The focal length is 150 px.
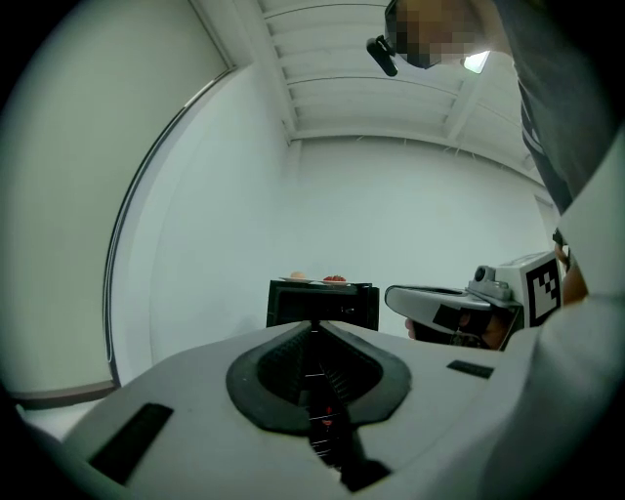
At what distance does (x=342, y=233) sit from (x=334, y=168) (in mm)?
723

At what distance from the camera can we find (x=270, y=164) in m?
1.183

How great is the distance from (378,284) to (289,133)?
1.874m

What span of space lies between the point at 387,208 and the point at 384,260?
0.480 m

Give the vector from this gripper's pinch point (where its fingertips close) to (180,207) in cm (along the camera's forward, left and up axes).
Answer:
(36.1, 55.5, 22.2)

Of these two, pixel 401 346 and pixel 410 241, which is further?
pixel 410 241

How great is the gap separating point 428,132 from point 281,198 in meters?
1.824

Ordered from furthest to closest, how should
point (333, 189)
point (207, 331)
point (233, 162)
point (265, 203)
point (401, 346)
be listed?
point (333, 189), point (265, 203), point (233, 162), point (207, 331), point (401, 346)

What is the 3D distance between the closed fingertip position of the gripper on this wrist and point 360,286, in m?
0.500

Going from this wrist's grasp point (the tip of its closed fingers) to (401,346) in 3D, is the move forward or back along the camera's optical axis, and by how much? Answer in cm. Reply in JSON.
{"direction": "back", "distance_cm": 5.2}

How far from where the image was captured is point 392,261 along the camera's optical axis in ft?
3.824

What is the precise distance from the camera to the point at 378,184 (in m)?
1.310

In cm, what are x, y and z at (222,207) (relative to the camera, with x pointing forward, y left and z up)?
(70.7, 49.4, 22.3)

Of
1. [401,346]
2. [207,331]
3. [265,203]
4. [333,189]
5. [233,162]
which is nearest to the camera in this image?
[401,346]

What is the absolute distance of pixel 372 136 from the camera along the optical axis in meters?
1.428

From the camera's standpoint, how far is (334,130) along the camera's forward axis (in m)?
1.387

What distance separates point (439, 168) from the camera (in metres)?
1.216

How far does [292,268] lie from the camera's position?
1.301 metres

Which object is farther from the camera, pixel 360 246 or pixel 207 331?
pixel 360 246

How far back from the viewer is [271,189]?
1.243 meters

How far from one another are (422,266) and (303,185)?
1365 millimetres

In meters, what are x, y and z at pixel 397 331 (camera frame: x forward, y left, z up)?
(1.013, -0.681, -0.673)

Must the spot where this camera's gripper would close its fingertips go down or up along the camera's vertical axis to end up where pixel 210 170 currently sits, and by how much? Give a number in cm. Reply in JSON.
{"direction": "up", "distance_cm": 44.4}

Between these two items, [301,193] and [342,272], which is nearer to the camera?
[342,272]

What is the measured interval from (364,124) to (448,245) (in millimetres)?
1536

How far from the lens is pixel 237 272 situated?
33.47 inches

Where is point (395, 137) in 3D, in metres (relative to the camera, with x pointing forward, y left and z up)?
(1.313, -0.929, 1.267)
